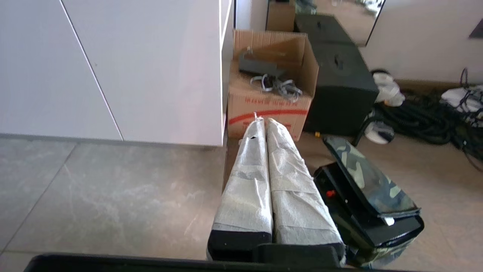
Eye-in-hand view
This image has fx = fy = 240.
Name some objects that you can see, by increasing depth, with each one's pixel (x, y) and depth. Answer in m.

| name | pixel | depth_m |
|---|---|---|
| white cabinet | [156, 64] | 0.625 |
| camouflage bag | [376, 220] | 0.652 |
| white cabinet | [48, 87] | 0.689 |
| gray cable | [287, 89] | 0.867 |
| black box | [346, 91] | 0.901 |
| cardboard box | [293, 52] | 0.993 |
| black cable bundle | [424, 118] | 1.105 |
| cardboard box | [281, 16] | 1.209 |

